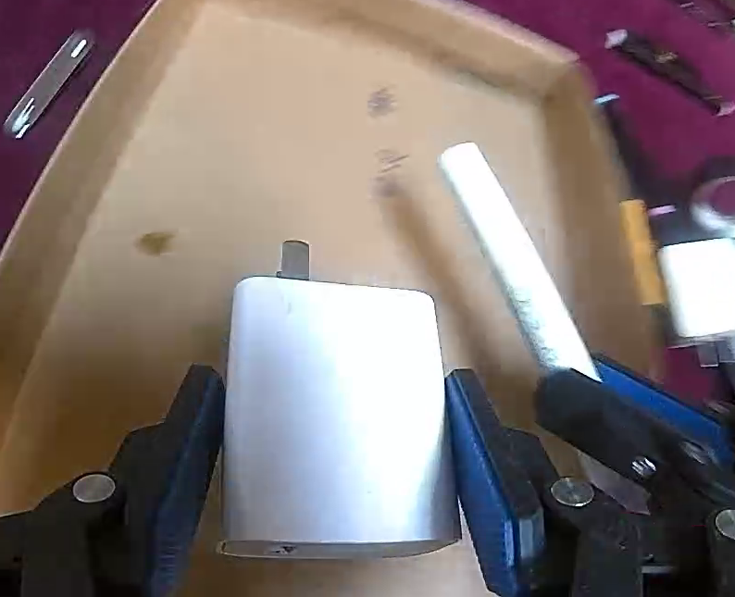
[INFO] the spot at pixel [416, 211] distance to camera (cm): 22.6
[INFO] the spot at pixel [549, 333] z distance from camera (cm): 15.6
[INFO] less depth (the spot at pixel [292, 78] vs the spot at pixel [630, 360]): spot at pixel [630, 360]
